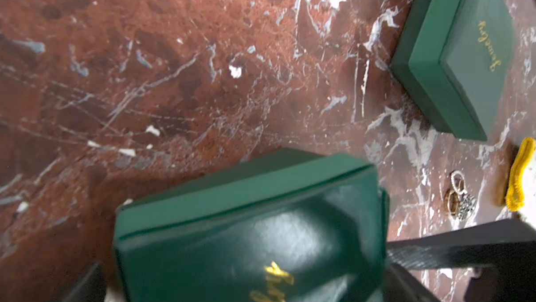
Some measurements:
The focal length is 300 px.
In the gripper's own coordinates, how far up or down is the green box @ <246, 261> from its approach axis? Round it. 1 cm up.
